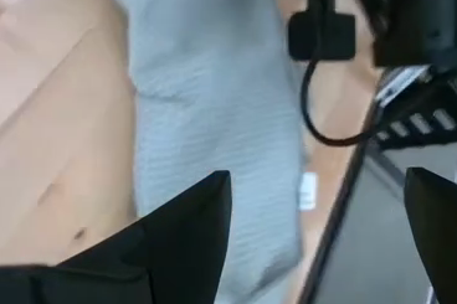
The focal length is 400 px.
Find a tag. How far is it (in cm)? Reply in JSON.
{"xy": [307, 201], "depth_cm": 38.8}
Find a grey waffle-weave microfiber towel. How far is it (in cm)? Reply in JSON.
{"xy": [210, 65], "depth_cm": 33.5}
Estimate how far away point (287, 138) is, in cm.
37.8
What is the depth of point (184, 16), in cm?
32.3
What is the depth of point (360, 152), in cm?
45.1
